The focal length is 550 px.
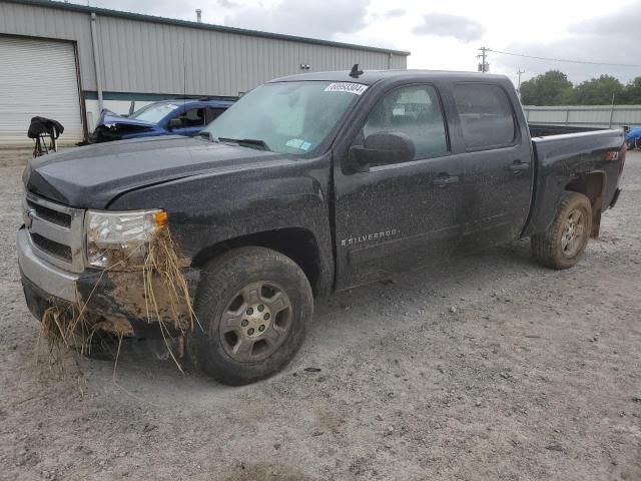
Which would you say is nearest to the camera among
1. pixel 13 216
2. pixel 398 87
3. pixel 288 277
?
pixel 288 277

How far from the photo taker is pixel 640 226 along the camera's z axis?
7.70m

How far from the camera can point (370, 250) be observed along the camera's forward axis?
370 cm

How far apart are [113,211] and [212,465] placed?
4.31 feet

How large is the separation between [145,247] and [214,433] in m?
1.03

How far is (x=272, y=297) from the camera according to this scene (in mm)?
3258

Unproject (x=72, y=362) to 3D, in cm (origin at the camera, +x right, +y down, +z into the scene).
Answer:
(-159, 78, 351)

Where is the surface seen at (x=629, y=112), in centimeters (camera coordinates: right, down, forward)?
(1575, -651, 2783)

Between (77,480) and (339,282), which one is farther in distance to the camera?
(339,282)

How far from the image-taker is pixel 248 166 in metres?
3.15

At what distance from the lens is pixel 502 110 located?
467 cm

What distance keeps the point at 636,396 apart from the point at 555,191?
2.33 meters

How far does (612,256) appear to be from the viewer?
618 cm

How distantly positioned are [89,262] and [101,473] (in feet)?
3.31

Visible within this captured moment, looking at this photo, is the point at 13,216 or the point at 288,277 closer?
the point at 288,277

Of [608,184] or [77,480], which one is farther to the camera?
[608,184]

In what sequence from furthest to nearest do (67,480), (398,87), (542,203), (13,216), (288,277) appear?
(13,216) > (542,203) > (398,87) > (288,277) > (67,480)

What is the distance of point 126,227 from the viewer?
271 cm

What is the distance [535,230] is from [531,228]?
10 cm

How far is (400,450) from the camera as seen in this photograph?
8.86 feet

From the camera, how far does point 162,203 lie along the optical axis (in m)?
2.75

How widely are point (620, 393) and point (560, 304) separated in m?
1.50

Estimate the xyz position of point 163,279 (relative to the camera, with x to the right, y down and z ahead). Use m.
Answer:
(-0.79, 0.19, 2.74)
